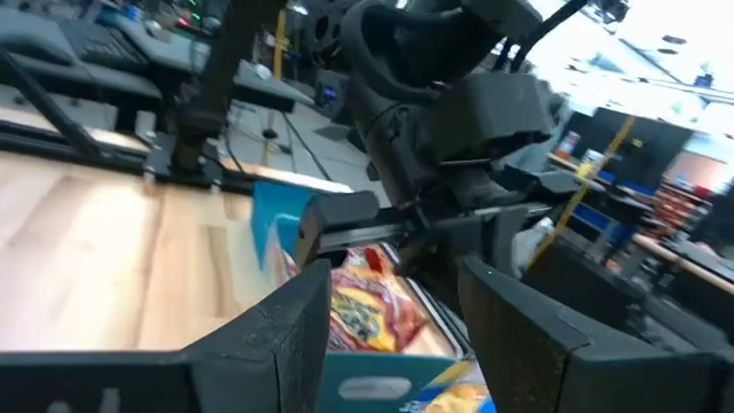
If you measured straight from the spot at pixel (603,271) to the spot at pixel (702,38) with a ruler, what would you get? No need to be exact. Roughly 343 cm.
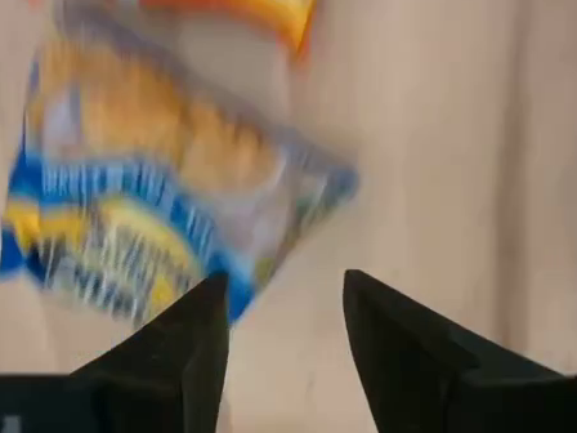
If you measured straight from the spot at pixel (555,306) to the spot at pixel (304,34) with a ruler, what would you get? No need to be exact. Roughly 17 cm.
